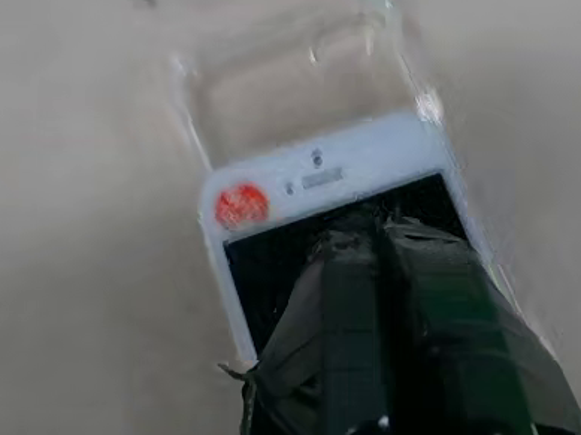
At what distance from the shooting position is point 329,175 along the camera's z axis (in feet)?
0.417

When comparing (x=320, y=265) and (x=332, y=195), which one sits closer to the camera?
(x=320, y=265)

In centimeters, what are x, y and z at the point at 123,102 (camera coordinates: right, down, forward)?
(-4.1, -2.8, 14.4)

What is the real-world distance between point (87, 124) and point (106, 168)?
1.2 cm

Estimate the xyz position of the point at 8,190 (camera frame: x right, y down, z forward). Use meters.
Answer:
(-0.066, -0.006, 0.140)

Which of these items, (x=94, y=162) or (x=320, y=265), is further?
(x=94, y=162)

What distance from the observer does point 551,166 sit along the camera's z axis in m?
0.135

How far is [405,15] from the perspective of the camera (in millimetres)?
146

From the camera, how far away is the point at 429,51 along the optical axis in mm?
144

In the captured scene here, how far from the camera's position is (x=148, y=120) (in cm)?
14.3

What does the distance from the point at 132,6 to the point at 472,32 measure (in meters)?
0.085

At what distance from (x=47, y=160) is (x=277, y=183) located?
57 millimetres

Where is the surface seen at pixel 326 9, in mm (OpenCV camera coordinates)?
(9, -53, 147)

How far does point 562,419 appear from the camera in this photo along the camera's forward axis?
60 millimetres

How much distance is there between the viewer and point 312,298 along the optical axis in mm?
70

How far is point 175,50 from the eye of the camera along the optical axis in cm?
14.6

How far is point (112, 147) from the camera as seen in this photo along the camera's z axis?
0.465 feet

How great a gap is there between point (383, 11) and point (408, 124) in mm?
37

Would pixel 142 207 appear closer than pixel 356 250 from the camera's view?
No

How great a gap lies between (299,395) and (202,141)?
92 millimetres

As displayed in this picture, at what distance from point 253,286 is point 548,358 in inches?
2.76
